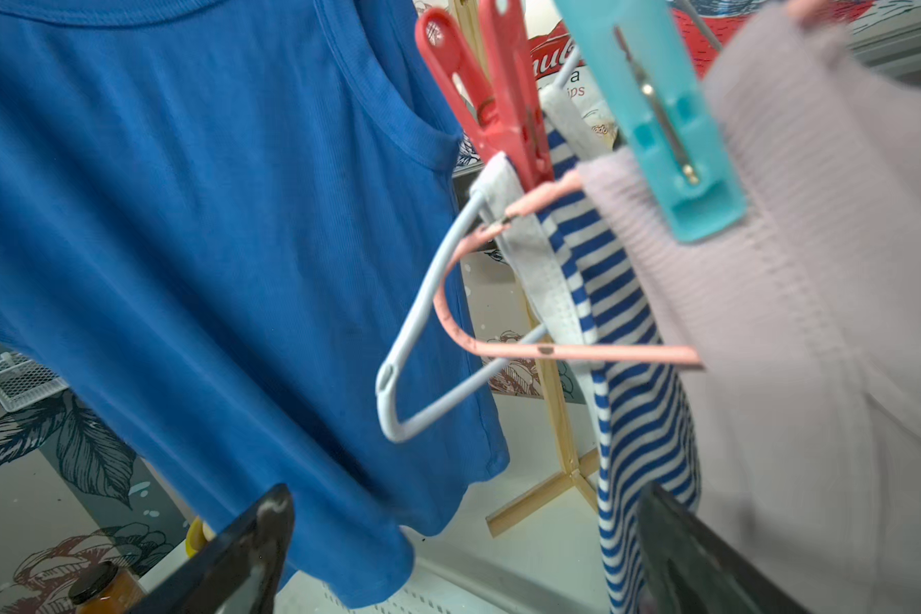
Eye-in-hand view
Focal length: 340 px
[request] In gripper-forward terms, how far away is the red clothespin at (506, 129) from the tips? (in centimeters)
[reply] 4.7 centimeters
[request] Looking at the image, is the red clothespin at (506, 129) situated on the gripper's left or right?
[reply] Right
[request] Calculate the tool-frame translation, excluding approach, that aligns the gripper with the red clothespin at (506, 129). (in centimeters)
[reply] 1.2 centimeters to the right, then 8.5 centimeters up
